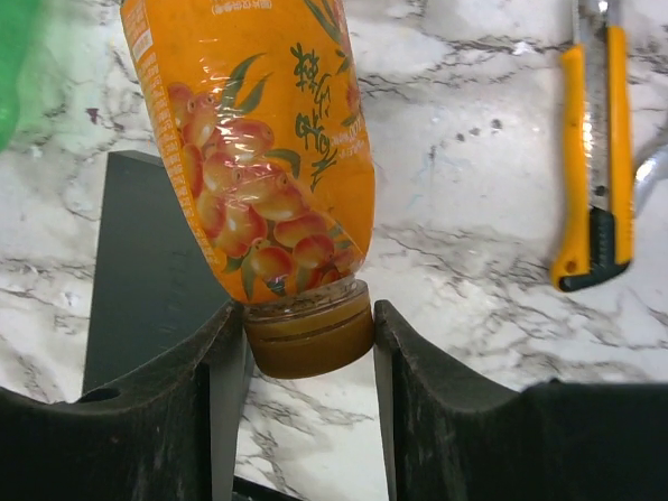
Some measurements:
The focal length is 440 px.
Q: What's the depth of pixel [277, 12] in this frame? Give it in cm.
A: 10.1 centimetres
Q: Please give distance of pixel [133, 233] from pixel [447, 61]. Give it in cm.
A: 18.9 centimetres
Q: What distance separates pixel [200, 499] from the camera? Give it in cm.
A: 7.3 centimetres
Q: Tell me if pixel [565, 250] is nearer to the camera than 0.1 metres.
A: no
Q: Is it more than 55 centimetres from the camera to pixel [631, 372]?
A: no
